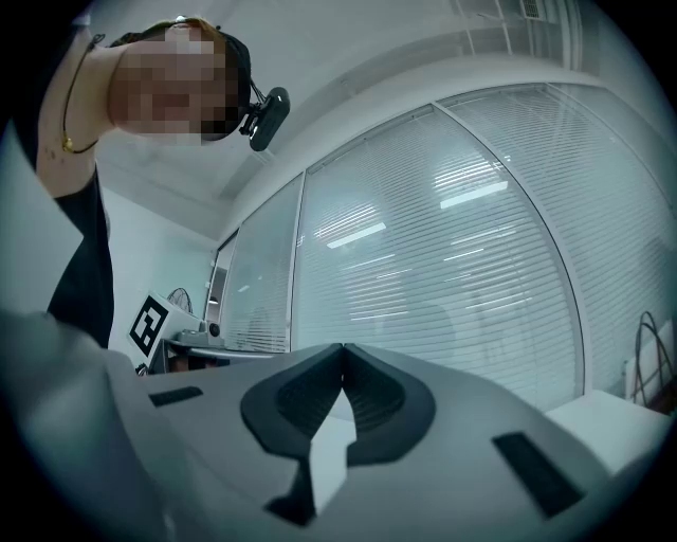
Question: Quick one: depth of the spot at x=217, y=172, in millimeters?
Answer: The spot at x=217, y=172 sits about 1908 mm away.

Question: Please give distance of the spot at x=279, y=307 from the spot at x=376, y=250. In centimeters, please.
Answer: My estimate is 56.4 cm.

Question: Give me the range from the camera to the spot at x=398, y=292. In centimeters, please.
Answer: About 52.4 cm.

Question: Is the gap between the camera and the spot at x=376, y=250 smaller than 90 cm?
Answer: yes

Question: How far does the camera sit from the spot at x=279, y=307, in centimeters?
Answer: The spot at x=279, y=307 sits about 79.4 cm away.

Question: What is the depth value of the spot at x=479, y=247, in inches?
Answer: Roughly 16.3 in from the viewpoint.

